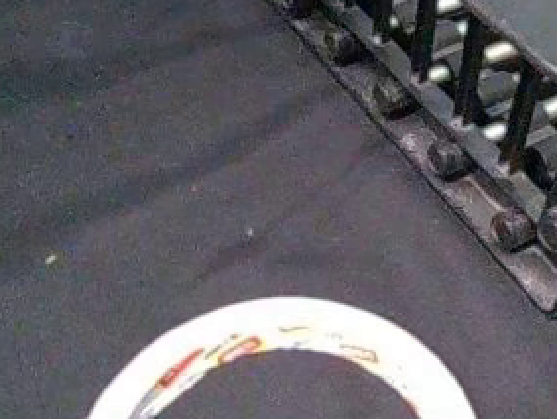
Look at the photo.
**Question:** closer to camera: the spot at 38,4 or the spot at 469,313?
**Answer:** spot at 469,313

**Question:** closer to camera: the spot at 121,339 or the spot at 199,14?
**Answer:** spot at 121,339

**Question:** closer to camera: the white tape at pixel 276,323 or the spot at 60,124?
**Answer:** white tape at pixel 276,323

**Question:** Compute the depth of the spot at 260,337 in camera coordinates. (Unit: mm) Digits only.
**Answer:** 202

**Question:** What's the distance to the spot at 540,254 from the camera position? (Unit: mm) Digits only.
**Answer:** 211

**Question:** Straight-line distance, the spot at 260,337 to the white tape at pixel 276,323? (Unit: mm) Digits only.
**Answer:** 5

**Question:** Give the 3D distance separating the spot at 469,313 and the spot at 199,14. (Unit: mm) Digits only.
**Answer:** 163

